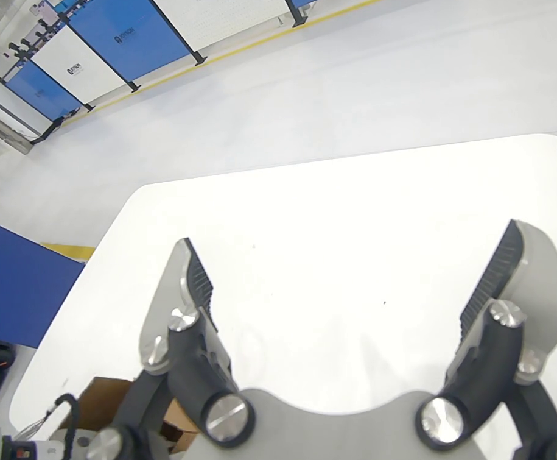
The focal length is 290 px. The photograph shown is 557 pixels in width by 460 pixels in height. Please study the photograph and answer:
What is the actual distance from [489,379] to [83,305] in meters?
0.820

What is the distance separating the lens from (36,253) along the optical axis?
142.1 centimetres

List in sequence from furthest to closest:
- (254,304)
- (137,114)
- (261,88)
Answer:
(137,114)
(261,88)
(254,304)

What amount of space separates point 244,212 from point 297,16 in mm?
3203

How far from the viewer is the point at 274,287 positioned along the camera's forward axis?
45.3 centimetres

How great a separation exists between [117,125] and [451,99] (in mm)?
4175

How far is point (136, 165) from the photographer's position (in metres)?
3.007

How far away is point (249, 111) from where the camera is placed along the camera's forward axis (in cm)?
241.2

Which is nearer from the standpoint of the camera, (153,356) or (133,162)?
(153,356)

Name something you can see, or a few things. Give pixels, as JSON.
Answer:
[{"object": "carton", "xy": [109, 394]}]

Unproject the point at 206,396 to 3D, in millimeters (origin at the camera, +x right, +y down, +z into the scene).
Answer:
(-16, 38, 70)

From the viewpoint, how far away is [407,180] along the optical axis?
1.379 ft

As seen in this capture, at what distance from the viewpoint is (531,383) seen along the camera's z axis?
0.066 metres

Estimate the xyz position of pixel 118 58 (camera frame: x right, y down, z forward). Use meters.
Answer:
(-2.236, -2.412, 4.291)

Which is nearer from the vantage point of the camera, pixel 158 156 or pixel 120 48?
pixel 158 156

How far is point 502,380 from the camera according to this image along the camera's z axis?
0.190 ft

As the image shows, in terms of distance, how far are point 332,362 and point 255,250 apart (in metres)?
0.234

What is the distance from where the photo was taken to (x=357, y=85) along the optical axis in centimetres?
181.8
